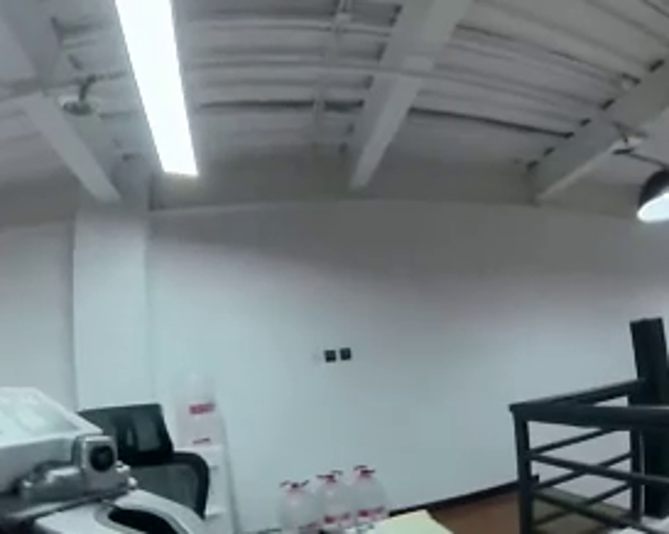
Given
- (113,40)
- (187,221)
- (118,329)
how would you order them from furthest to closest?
1. (187,221)
2. (118,329)
3. (113,40)

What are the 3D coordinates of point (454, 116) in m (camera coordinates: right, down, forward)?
(0.928, -1.209, 2.866)

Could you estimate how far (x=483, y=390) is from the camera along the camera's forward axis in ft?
9.43

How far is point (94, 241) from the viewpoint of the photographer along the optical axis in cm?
253.9

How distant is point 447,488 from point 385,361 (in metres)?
1.20

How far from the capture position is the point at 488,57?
228.1 centimetres

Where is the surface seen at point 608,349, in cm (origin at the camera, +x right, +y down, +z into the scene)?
(275.4, 69.7, 315.1)

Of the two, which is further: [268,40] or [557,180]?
[557,180]

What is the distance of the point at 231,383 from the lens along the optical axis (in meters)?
2.56

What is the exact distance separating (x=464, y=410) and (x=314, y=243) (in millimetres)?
1838

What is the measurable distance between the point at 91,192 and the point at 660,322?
3.90 meters

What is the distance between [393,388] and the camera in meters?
2.77

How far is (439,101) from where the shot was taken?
270.5 cm

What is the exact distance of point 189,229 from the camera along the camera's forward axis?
2837 millimetres

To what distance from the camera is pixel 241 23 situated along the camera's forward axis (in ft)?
6.16

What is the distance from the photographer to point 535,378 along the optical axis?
2960mm

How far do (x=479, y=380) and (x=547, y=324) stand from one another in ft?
2.96

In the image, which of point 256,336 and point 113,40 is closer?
point 113,40

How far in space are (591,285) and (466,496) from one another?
240.4cm

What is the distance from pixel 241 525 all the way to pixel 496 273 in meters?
2.98

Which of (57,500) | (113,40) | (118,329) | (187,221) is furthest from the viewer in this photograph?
(187,221)

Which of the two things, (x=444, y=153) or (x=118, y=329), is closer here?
(x=118, y=329)

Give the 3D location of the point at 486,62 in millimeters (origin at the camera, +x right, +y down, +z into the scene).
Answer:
(984, -1392, 2325)
